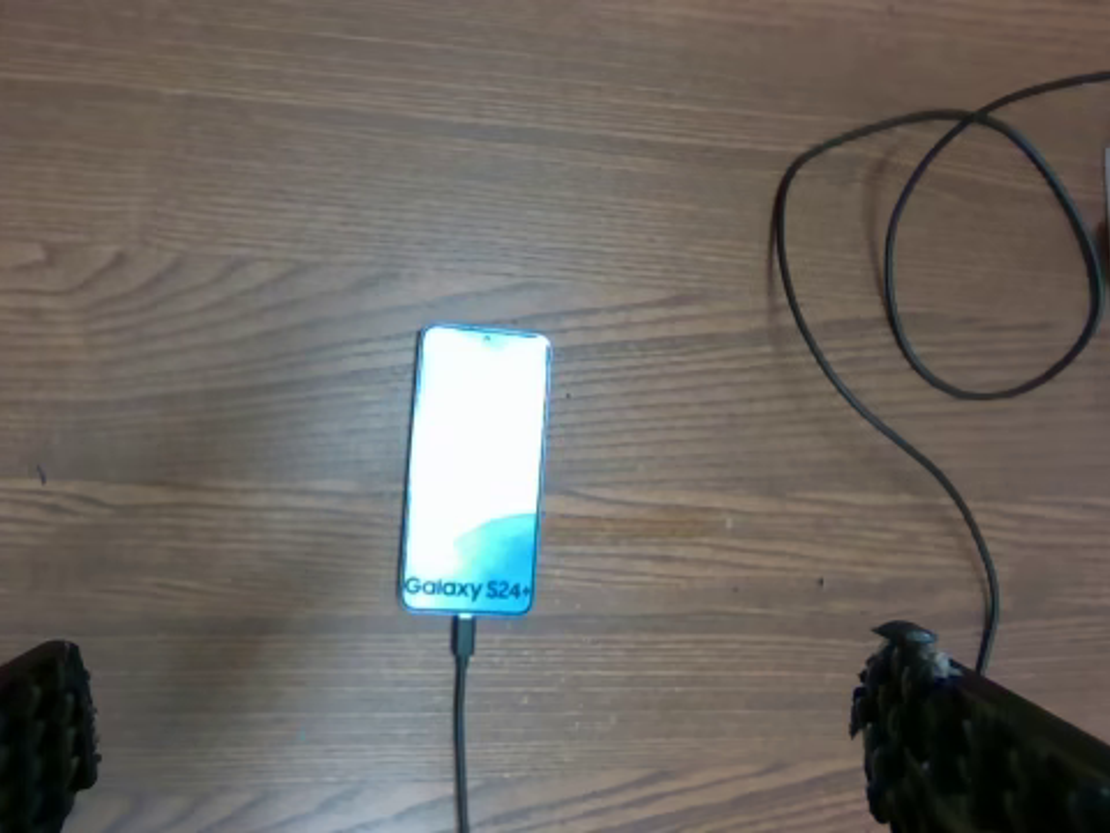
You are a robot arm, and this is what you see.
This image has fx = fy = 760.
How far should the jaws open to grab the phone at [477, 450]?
7.5 cm
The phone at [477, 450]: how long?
15.7 cm
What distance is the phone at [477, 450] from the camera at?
41.9 cm
